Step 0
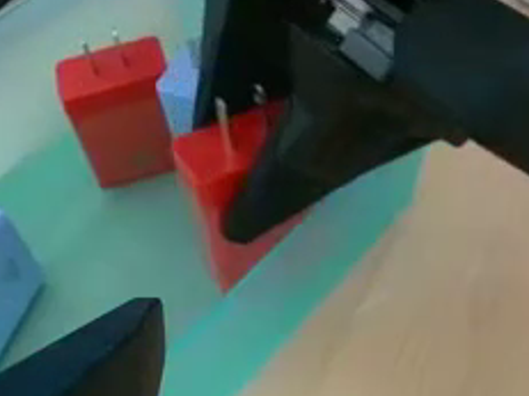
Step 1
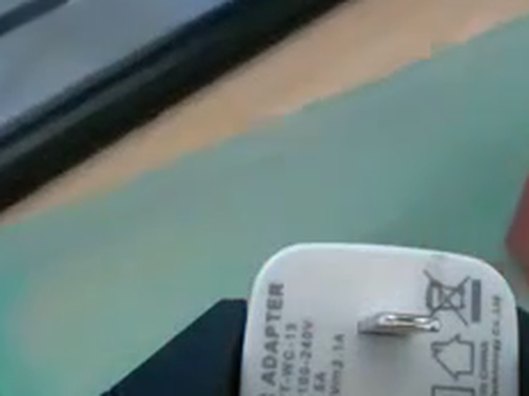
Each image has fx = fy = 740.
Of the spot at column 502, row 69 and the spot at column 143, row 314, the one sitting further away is the spot at column 502, row 69.
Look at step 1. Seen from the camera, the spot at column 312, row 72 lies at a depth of 32.0 cm.
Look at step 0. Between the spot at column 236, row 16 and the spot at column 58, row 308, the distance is 14.6 cm.
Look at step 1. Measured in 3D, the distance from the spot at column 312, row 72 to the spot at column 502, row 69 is 8.2 cm.
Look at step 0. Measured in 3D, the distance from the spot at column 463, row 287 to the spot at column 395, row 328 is 3.3 cm.
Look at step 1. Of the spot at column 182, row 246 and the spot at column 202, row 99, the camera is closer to the spot at column 182, row 246.
